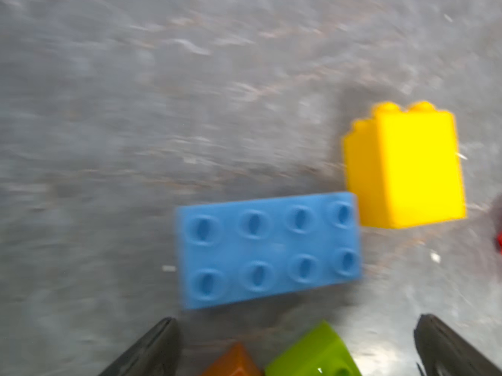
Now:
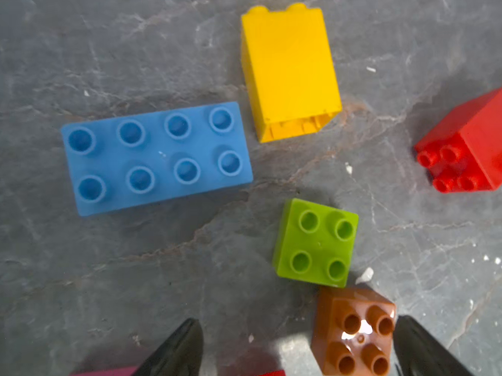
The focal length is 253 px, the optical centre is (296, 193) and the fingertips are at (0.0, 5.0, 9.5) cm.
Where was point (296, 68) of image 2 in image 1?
[425, 172]
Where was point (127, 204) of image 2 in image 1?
[237, 298]
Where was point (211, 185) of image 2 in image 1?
[323, 282]
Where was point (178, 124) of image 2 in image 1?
[299, 216]
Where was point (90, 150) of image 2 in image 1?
[210, 242]
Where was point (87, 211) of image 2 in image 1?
[196, 305]
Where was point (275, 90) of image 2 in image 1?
[405, 193]
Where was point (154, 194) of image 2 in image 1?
[267, 291]
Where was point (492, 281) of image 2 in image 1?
out of view
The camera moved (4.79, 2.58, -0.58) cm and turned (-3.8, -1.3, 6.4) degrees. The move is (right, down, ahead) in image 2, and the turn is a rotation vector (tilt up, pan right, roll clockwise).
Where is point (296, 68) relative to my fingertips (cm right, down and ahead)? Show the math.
Match in image 1: (425, 172)
Lens distortion: small
With the camera's turn undone = (425, 172) rotated by (3.8, 1.3, -6.4) degrees = (429, 140)
Parallax in x = 429 - 296 = 133 px
Pixels from centre = 429 - 296 = 133 px
Depth = (focal length * move right - pixels from centre * move ahead) / parallax = (253 * 4.79 - 133 * (-0.58)) / 133 = (1211.87 - (-77.14)) / 133 = 1289.01 / 133 = 9.7 cm
Right of the camera ≈ 0.0 cm
Down from the camera ≈ -4.5 cm
From the fingertips = (right, down, depth) - fingertips = (0.0, -4.5, 9.7) - (0.0, 5.0, 9.5) = (0.0, -9.5, 0.2) cm
If I closed now, would that point be between the fingertips? no
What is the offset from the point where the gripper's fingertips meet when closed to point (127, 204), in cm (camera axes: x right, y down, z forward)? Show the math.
Match in image 1: (237, 298)
Lens distortion: small
With the camera's turn undone = (237, 298) rotated by (3.8, 1.3, -6.4) degrees = (255, 284)
Parallax in x = 255 - 127 = 128 px
Pixels from centre = 255 - 296 = -41 px
Depth = (focal length * move right - pixels from centre * move ahead) / parallax = (253 * 4.79 - (-41) * (-0.58)) / 128 = (1211.87 - 23.78) / 128 = 1188.09 / 128 = 9.3 cm
Right of the camera = (x - centre x) * depth / focal length = (127 - 296) * 9.3 / 253 = -6.2 cm
Down from the camera = (y - centre y) * depth / focal length = (204 - 193) * 9.3 / 253 = 0.4 cm
From the fingertips = (right, down, depth) - fingertips = (-6.2, 0.4, 9.3) - (0.0, 5.0, 9.5) = (-6.2, -4.6, -0.2) cm
If I closed now, would that point be between the fingertips? no
